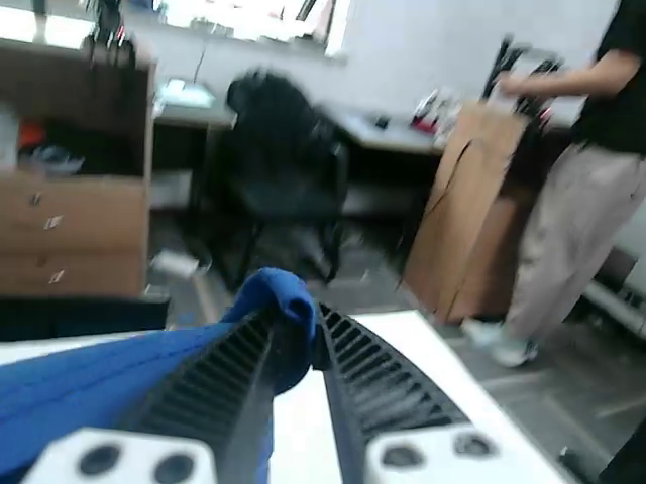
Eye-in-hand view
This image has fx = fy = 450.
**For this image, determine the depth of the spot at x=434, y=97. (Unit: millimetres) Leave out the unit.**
2299

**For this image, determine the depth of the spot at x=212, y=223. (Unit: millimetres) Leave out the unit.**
2174

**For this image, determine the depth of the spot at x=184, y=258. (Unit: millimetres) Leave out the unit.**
1950

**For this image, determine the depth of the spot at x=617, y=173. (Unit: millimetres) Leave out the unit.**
1383

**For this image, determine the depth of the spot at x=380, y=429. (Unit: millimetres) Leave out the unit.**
83

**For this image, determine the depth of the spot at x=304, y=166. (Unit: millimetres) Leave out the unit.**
2073

